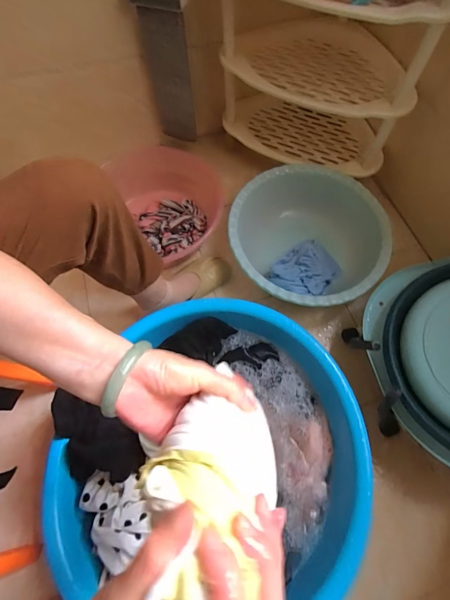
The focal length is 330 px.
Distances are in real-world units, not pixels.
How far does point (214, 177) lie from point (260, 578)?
85.4 cm

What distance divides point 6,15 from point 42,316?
2.370 feet

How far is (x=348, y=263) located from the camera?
866 millimetres

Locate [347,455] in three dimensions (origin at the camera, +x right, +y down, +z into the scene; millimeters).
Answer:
(217, 253, 613)

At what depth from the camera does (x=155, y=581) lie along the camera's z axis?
199 millimetres

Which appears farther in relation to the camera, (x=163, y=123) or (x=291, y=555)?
(x=163, y=123)

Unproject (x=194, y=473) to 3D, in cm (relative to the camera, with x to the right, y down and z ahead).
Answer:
(-1.8, 10.8, 24.4)

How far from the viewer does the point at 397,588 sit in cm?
64.5

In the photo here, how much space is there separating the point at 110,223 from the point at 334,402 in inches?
19.72

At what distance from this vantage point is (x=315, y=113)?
916mm

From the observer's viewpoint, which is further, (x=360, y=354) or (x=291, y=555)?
(x=360, y=354)

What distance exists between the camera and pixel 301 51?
0.77 metres

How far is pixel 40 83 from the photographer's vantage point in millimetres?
747

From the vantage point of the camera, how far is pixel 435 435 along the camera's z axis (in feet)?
1.78

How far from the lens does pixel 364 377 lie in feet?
2.53

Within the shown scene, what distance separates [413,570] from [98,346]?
70.3 centimetres

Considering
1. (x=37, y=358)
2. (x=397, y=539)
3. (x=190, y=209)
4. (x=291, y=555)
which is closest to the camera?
(x=37, y=358)

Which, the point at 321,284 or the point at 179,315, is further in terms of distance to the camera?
the point at 321,284

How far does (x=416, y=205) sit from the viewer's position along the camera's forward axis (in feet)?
2.74

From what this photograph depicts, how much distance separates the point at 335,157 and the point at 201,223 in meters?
0.43

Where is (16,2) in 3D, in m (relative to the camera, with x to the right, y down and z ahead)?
(-0.413, -0.600, 0.594)

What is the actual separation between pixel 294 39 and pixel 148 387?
36.67 inches

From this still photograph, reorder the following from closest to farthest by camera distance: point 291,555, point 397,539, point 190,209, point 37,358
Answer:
point 37,358
point 291,555
point 397,539
point 190,209
